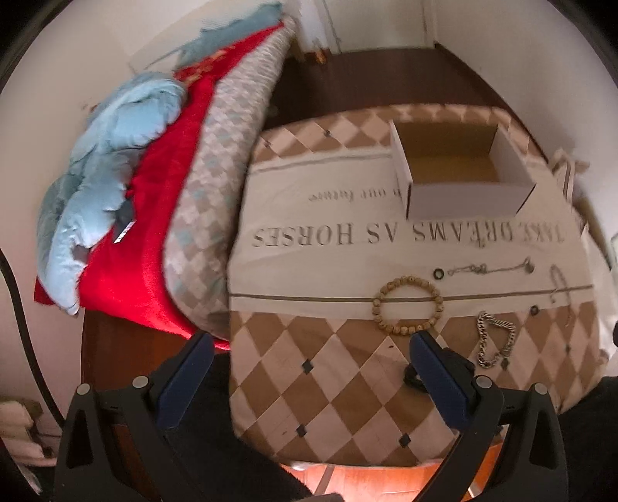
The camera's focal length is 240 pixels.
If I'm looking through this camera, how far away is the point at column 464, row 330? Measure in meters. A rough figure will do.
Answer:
0.22 meters
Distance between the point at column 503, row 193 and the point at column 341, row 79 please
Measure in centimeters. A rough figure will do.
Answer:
154 centimeters
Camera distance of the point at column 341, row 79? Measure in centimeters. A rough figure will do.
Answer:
124 centimeters
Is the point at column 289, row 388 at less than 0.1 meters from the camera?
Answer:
No
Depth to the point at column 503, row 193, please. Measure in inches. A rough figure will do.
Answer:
8 inches
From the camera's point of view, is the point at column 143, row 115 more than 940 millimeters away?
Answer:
No
